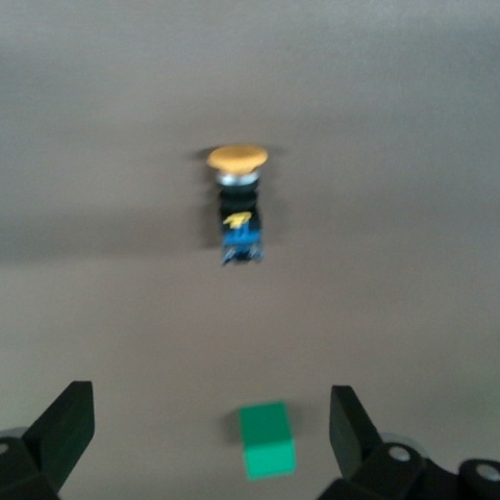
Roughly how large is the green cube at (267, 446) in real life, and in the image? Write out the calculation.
Physical size ≈ 6.9 cm
Endpoints: (261, 405), (272, 476)
Size in the image = √((272 - 261)² + (476 - 405)²) = 72 px
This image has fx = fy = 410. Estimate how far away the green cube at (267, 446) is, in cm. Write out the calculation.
Distance = focal length × physical size / size in the image = 410 × 6.9 / 72 = 39.3 cm
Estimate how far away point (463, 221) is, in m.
0.34
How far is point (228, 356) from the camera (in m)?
0.39
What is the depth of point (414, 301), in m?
0.37
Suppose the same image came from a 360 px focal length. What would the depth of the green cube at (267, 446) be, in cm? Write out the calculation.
Distance = focal length × physical size / size in the image = 360 × 6.9 / 72 = 34.5 cm
